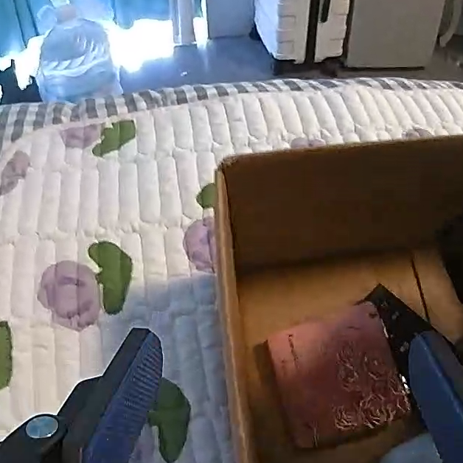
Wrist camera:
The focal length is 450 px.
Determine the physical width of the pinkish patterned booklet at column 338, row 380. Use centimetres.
Somewhere near 6.6 cm.
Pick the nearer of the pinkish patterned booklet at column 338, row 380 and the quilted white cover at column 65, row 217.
the pinkish patterned booklet
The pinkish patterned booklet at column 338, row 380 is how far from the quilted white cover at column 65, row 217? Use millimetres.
Approximately 207 mm.
